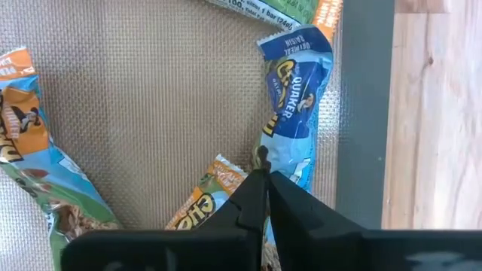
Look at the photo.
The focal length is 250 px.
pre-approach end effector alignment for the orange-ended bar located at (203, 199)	Left 0.029 m, down 0.017 m
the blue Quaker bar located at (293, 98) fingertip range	0.037 m
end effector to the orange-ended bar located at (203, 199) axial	0.008 m
